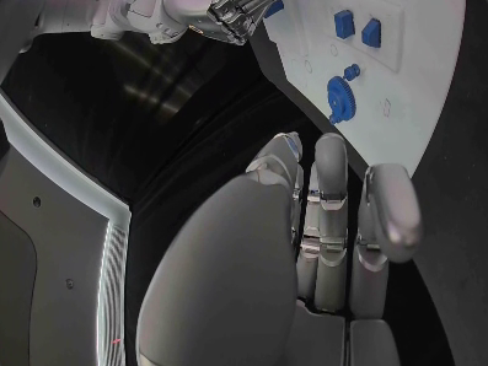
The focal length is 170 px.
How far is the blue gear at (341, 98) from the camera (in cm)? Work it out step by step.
Real size: about 5.1 cm
Edge pixels: (339, 77), (343, 119)
Size in the image = sqrt((343 - 339)^2 + (119 - 77)^2) = 42 px
Distance from the camera = focal length * real size / size in the image = 170 * 5.1 / 42 = 20.6 cm
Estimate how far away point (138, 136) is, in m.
0.99
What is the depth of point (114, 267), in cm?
106.1
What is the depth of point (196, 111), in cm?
110.9
